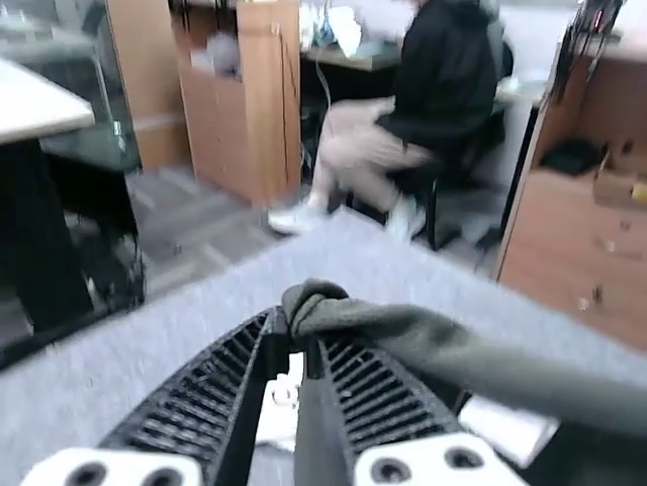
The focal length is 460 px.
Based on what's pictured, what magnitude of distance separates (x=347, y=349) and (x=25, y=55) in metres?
2.55

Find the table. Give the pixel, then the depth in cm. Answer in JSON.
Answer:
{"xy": [153, 345], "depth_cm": 54.5}

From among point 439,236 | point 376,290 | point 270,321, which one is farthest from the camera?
point 439,236

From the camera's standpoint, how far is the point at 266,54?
1.87 metres

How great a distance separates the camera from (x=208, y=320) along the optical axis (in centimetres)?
57.4

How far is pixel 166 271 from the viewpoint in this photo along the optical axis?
1.77m

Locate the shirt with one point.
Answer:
(445, 349)

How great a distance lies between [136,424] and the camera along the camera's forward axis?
3.26 inches

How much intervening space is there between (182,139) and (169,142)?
7.6 cm

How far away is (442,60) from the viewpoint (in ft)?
4.39

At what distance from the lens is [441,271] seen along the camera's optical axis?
623 millimetres

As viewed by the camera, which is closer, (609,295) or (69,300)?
(609,295)

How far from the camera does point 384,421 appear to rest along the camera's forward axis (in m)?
0.08

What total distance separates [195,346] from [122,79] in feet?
6.98

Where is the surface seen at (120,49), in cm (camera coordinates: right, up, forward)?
(-91.6, 90.0, 221.9)

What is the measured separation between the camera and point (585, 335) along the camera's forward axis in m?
0.51

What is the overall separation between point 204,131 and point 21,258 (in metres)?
1.15

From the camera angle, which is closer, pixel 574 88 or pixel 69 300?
pixel 574 88

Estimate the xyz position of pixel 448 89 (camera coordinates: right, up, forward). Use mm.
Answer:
(406, 438, 1377)
